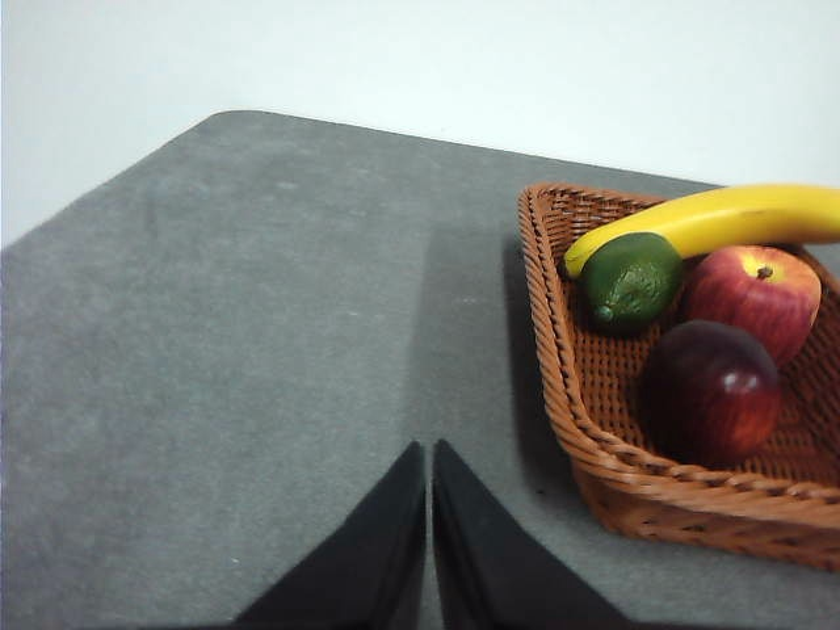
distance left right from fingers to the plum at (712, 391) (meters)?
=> right 0.122 meters
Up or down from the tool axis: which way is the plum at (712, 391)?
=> down
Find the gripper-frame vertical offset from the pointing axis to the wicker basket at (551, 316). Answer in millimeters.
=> down 30 millimeters
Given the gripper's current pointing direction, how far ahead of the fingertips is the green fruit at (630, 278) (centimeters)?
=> 22.7 centimeters
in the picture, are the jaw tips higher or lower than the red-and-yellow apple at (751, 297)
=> lower
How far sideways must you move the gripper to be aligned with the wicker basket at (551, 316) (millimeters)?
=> right 57 millimeters
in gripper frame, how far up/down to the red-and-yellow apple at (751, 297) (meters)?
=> down 0.030 meters
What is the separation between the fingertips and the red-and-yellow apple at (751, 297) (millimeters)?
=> 258 millimeters
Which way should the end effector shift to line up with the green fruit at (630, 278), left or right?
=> right
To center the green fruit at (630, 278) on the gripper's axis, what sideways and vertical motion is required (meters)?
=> right 0.115 meters, down 0.030 meters
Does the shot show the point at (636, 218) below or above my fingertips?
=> above
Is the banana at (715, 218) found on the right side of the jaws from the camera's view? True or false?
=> true
